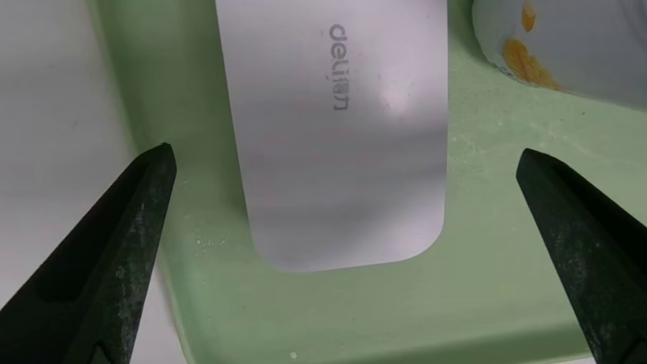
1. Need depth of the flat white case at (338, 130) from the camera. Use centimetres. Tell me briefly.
About 13.1 cm from the camera.
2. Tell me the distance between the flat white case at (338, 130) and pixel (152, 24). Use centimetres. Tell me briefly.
approx 7.1 cm
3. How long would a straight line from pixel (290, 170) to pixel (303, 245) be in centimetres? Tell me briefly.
My estimate is 2.6 cm.
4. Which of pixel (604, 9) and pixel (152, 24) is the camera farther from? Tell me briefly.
Probably pixel (152, 24).
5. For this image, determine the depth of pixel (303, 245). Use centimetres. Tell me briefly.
The depth is 14.5 cm.
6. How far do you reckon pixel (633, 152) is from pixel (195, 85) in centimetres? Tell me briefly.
I get 16.2 cm.
